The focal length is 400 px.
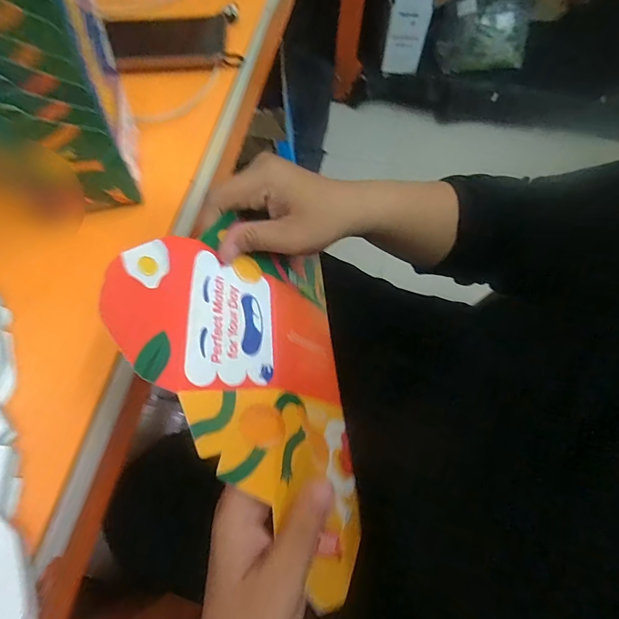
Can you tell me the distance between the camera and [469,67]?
1369mm

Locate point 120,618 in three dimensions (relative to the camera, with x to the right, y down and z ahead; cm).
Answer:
(-21.3, 34.5, 45.4)

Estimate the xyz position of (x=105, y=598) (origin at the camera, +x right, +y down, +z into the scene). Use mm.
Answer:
(-232, 328, 460)

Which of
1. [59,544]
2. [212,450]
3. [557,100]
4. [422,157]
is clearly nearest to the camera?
[212,450]

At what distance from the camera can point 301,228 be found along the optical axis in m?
0.281

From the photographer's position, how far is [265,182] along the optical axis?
26.4 cm

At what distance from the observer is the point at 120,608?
461 mm

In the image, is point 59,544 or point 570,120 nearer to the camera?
point 59,544

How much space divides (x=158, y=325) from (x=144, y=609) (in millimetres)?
438

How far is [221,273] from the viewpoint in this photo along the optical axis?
26.8 centimetres

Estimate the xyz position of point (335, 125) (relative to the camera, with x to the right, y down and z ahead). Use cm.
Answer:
(10.6, -74.8, 159.1)

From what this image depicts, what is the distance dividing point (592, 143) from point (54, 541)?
1.896 meters

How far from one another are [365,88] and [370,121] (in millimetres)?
119

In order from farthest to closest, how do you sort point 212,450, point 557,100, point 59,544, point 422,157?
1. point 422,157
2. point 557,100
3. point 59,544
4. point 212,450

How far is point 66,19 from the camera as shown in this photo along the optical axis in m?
0.207

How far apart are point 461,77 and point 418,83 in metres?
0.147

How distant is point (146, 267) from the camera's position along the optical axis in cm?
22.7

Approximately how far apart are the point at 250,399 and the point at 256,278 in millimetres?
88

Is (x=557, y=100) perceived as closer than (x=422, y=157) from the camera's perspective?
Yes

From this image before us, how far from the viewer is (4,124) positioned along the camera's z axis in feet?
0.765

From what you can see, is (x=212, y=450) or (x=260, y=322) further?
(x=260, y=322)

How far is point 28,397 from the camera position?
282 millimetres

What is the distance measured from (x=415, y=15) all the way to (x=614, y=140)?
2.877ft
